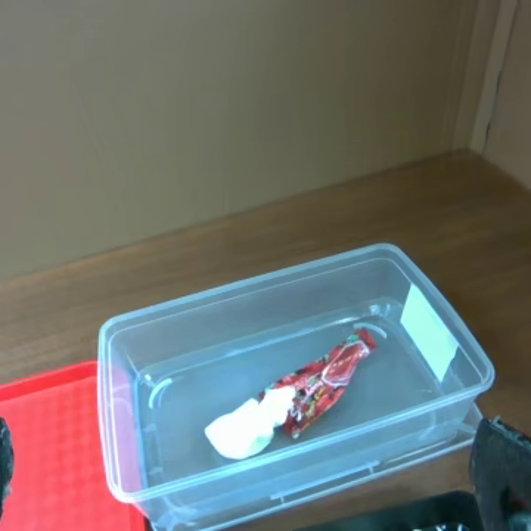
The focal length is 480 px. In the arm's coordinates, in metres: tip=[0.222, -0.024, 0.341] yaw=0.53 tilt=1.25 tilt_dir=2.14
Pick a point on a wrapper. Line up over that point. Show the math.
Wrapper: pixel (328, 375)
Going straight down, the gripper lands: below the picture
Error right in the picture: about 0.048 m
Error up in the picture: about 0.233 m
Picture right, in the arm's axes = (cos(yaw), sin(yaw)) = (cos(0.53), sin(0.53)) = (0.863, 0.506)
Picture up, in the arm's axes = (-sin(yaw), cos(yaw)) = (-0.506, 0.863)
Move = error right * picture right + error up * picture up = 0.048 * (0.863, 0.506) + 0.233 * (-0.506, 0.863) = (-0.076, 0.225) m
Target = tip + move = (0.222, -0.024) + (-0.076, 0.225) = (0.146, 0.201) m
Length of the move = sqrt((-0.076)^2 + 0.225^2) = 0.237 m
Lined up before the move (within 0.02 m)? 0.237 >= 0.02, so no
